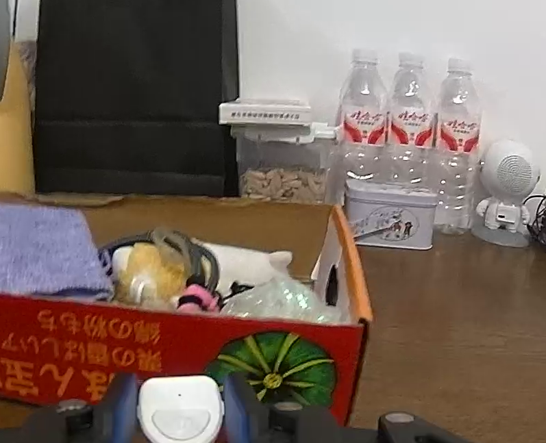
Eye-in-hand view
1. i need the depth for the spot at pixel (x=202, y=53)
56.1 centimeters
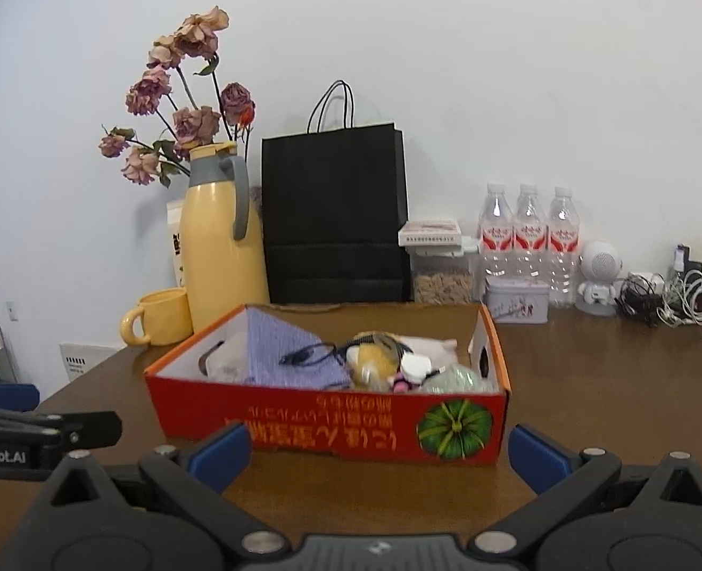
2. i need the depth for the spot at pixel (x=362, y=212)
65.7 centimeters
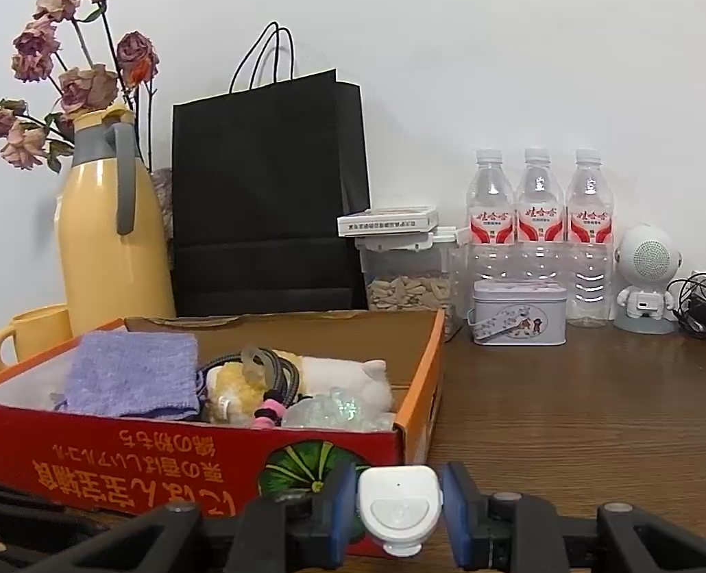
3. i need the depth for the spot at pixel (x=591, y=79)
58.7 centimeters
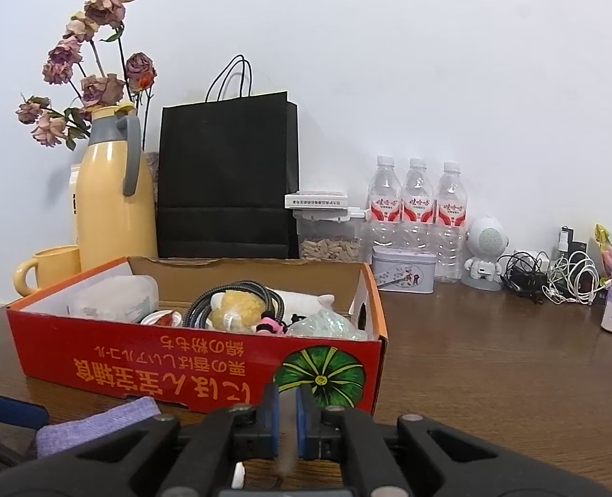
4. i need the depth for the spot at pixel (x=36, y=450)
16.0 centimeters
